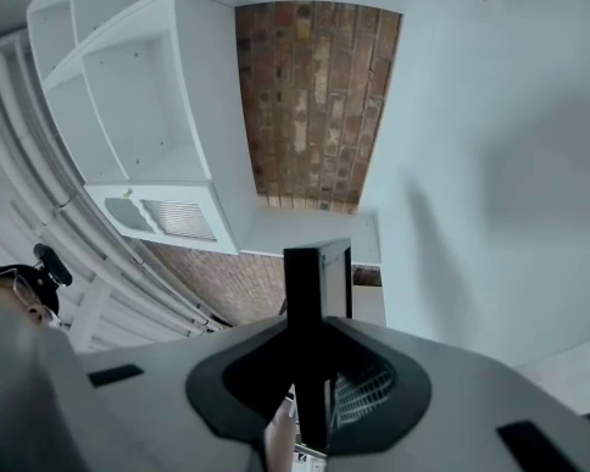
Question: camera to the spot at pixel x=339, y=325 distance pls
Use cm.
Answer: Approx. 9.0 centimetres

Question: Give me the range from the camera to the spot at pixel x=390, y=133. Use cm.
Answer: Approx. 45.5 centimetres

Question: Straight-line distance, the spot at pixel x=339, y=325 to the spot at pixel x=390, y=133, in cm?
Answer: Approx. 56.8 centimetres

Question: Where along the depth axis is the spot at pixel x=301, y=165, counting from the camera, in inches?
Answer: Approx. 27.0 inches

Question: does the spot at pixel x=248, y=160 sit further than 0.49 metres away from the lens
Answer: Yes

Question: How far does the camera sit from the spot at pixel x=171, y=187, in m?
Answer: Approx. 0.440 metres

